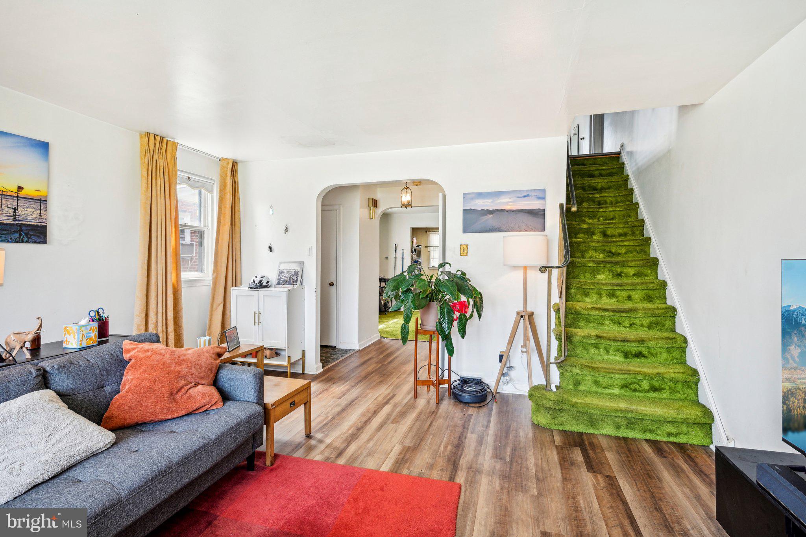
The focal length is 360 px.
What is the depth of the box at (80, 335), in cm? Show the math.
Endpoints: (63, 335), (97, 335)
True size ~ 19.5 cm
Apparent size = 97 - 63 = 34 px
Distance from the camera = focal length * true size / apparent size = 360 * 19.5 / 34 = 206.5 cm
